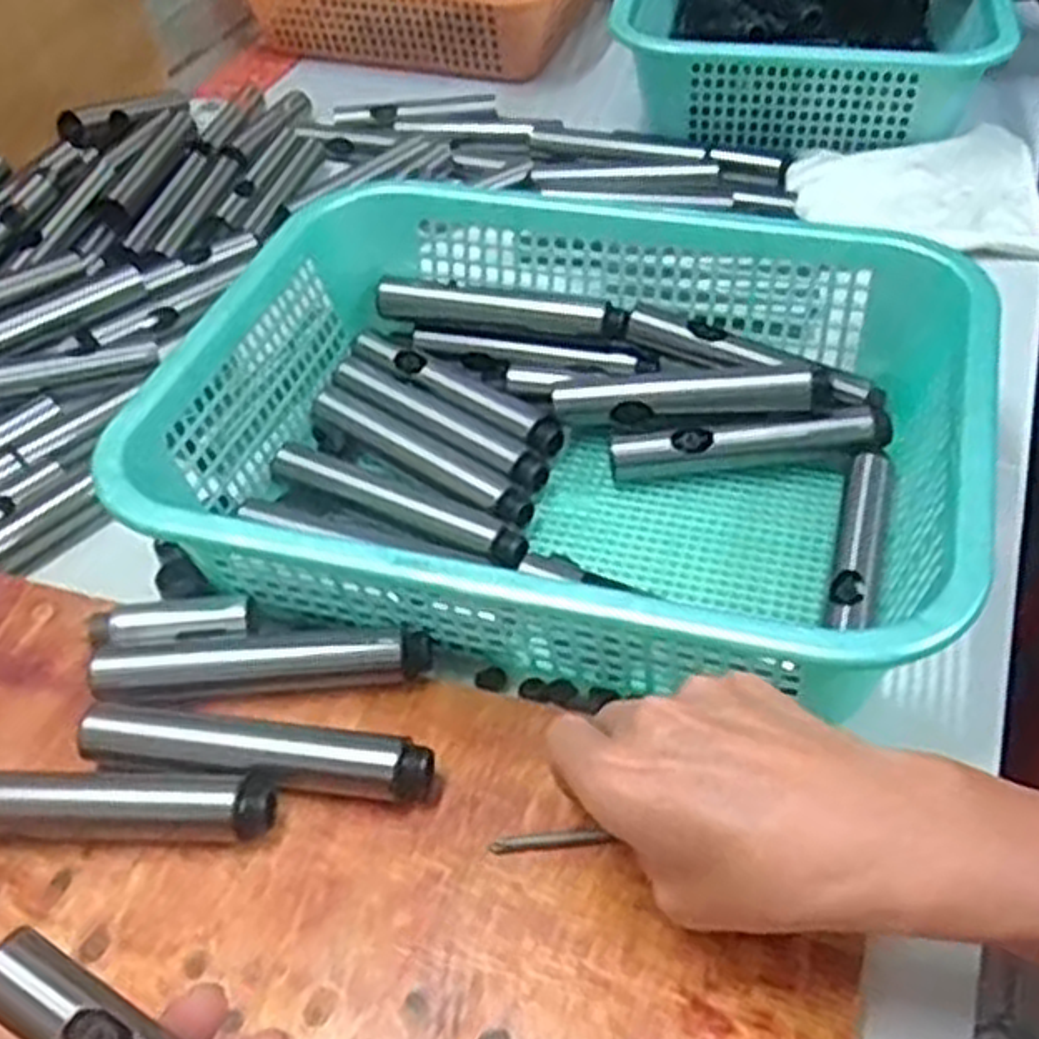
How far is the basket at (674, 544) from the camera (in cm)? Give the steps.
Edges: (95, 446), (994, 533)
Actual size ≈ 45.6 cm
Size in the image = √((994 - 95)² + (533 - 446)²) = 903 px
Focal length ≈ 1100 px
Distance = focal length × actual size / size in the image = 1100 × 45.6 / 903 = 55.5 cm
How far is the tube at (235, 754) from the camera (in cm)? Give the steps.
Edges: (79, 731), (435, 774)
Actual size ≈ 15.3 cm
Size in the image = √((435 - 79)² + (774 - 731)²) = 359 px
Distance = focal length × actual size / size in the image = 1100 × 15.3 / 359 = 46.9 cm
